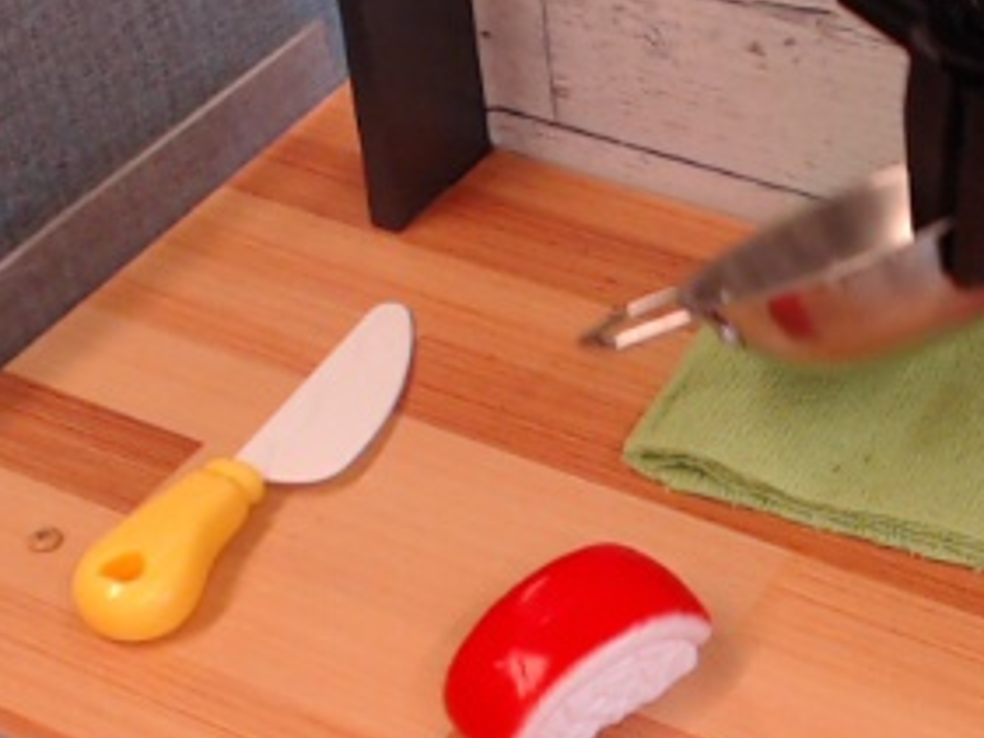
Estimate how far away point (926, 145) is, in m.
0.433
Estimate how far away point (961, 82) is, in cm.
42.0
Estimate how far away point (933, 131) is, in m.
0.429
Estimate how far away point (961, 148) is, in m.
0.435
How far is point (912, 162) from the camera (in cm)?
44.0
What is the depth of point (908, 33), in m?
0.422
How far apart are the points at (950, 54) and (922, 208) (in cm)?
3.6
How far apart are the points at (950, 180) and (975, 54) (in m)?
0.029
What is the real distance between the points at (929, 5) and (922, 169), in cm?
3.3
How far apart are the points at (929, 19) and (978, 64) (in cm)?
1.3
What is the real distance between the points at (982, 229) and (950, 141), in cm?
1.9
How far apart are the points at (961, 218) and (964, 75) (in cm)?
3.7
